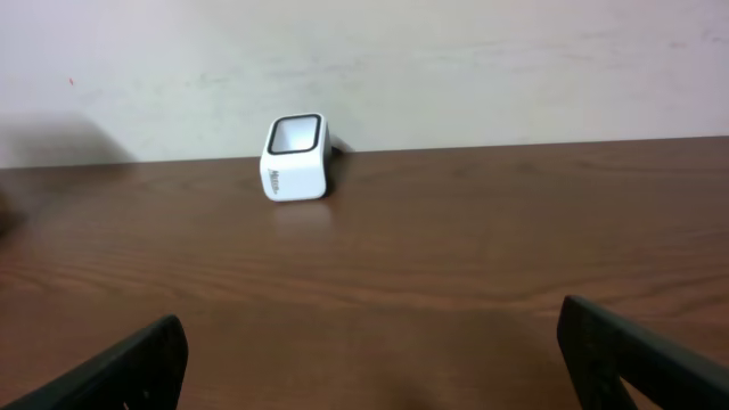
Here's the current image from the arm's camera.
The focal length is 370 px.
How far is the white barcode scanner in front of your fingers, counting only the gripper's forward direction? Answer in millimeters. -> around 414 millimeters
is the white barcode scanner on the gripper's right side
Return a boolean. -> false
